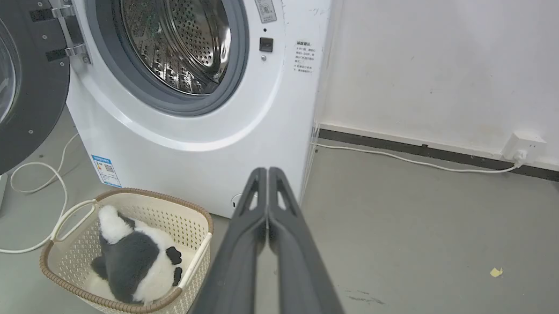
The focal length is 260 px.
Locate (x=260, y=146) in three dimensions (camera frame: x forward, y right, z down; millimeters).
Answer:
(532, -38, -23)

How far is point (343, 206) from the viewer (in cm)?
82.0

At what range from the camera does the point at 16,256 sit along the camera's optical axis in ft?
1.93

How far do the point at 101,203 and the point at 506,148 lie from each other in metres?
1.26

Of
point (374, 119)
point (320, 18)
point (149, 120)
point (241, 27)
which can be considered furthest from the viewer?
point (374, 119)

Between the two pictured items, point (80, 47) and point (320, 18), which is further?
point (80, 47)

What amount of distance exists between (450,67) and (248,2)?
0.73 metres

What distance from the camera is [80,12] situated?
1.594ft

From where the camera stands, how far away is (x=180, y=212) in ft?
1.94

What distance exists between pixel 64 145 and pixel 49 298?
0.68 metres

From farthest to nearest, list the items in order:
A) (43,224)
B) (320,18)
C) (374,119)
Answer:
(374,119), (43,224), (320,18)

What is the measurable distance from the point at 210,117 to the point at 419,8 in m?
0.69

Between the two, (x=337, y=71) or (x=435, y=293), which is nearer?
(x=435, y=293)

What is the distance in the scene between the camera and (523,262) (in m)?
0.69

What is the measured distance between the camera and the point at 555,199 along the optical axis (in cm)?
88.6

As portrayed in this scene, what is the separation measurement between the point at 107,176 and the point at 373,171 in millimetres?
867

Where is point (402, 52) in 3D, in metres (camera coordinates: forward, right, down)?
(0.861, 0.387, -0.331)

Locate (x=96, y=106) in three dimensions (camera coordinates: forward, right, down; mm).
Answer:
(589, -429, -120)

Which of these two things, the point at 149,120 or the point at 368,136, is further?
the point at 368,136

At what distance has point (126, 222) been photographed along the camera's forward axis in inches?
21.77

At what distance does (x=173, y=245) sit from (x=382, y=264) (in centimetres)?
50.1

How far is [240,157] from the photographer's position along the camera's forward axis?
56.3 centimetres

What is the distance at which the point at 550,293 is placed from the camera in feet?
2.04
